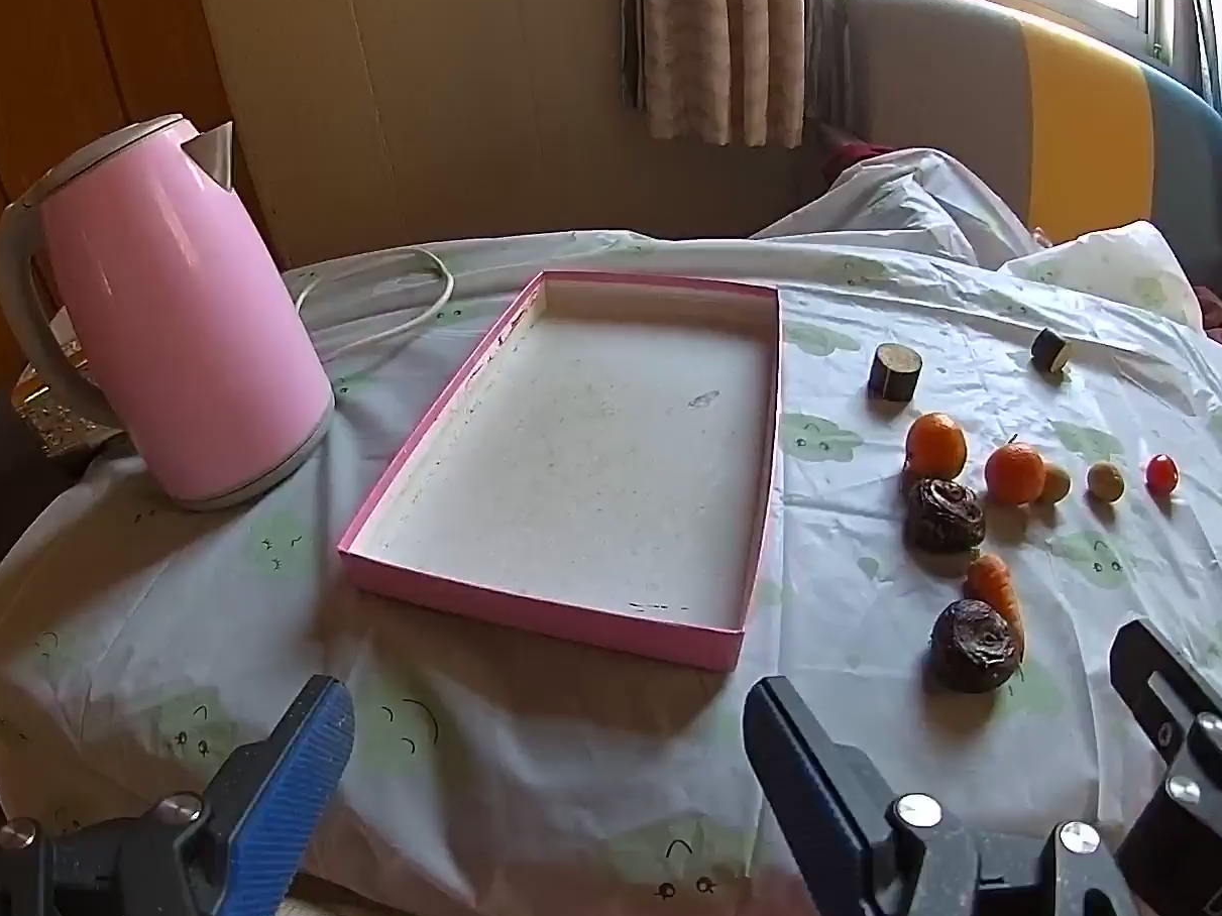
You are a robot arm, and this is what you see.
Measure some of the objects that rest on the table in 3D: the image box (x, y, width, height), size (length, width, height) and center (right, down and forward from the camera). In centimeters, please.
1. dark dried mushroom: [929, 599, 92, 94], [4.2, 3.6, 2.2], [16.1, 8.3, 23.2] cm
2. dark dried mushroom: [904, 478, 81, 76], [4.1, 3.3, 2.2], [17.6, 2.8, 29.3] cm
3. pink shallow box: [338, 271, 442, 401], [30.9, 19.9, 3.5], [-0.4, -2.9, 36.3] cm

